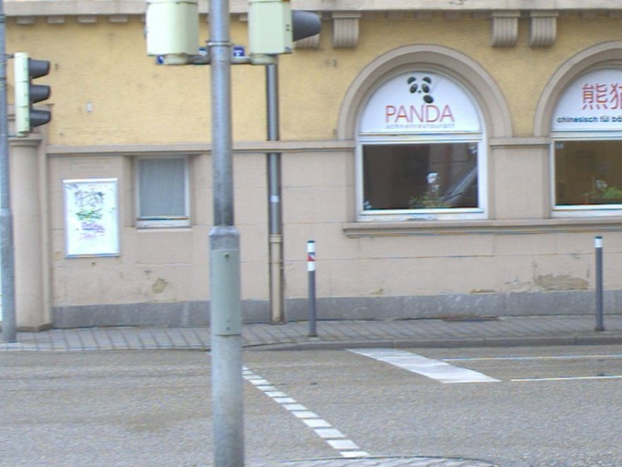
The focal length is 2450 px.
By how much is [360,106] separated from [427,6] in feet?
4.59

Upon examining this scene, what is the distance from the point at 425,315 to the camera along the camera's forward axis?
94.2ft

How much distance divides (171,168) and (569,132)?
4745 millimetres

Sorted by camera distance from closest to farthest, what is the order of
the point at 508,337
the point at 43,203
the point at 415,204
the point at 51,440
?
the point at 51,440 < the point at 508,337 < the point at 43,203 < the point at 415,204

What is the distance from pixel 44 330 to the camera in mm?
27743

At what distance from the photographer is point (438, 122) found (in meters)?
29.0

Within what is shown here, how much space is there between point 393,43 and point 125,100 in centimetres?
319

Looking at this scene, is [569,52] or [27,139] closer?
[27,139]

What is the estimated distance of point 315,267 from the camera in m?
28.5

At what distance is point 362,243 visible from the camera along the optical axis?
2860 cm

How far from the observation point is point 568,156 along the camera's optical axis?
95.2 feet

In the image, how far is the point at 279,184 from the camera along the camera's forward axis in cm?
2847

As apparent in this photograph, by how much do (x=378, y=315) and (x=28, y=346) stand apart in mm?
4596

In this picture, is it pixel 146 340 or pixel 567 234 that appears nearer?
pixel 146 340

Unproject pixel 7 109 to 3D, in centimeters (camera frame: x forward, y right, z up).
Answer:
(2661, -329, 134)

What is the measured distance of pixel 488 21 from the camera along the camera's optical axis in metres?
28.7

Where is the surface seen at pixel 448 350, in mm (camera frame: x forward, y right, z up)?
(24863, 1392, -1176)

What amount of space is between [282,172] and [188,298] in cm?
182

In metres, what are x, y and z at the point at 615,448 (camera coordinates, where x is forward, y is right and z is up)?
(14.43, 1.80, -1.26)

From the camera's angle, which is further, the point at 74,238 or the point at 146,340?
the point at 74,238

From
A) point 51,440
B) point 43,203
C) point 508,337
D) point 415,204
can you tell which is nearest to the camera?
point 51,440

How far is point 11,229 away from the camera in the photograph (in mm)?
28822

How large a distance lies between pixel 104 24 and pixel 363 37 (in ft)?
9.81
